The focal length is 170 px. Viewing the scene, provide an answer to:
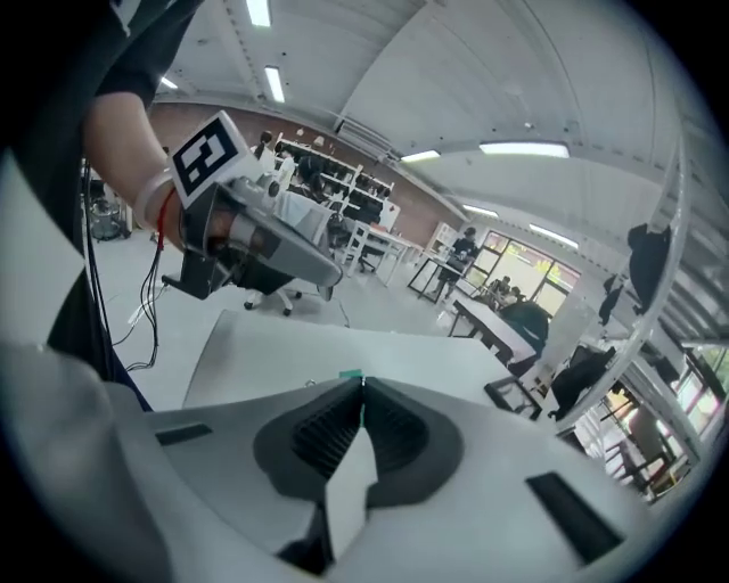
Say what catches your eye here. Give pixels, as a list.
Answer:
- clip (351,374)

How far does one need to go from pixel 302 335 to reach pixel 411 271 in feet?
15.790

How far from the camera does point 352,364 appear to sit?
213 mm

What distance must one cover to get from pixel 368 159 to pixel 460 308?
4.460 m

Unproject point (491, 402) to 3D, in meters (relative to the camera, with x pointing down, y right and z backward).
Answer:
(0.197, 0.223, -0.235)

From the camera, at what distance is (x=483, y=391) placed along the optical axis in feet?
0.843

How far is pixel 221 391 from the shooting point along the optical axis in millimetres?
117

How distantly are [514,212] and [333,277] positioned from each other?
513.5cm

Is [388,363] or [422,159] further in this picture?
[422,159]

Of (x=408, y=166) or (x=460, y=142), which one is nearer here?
(x=460, y=142)

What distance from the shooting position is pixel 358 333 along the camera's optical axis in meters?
0.271

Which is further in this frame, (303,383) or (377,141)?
(377,141)

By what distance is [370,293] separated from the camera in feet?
8.111

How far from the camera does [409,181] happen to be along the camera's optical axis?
434.4 centimetres

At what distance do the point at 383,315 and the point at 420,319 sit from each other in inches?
27.29

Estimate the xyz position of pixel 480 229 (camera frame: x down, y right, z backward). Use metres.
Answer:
(-2.142, 3.829, -4.995)

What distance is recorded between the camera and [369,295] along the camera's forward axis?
239.2 centimetres

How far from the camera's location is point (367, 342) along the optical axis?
262 millimetres
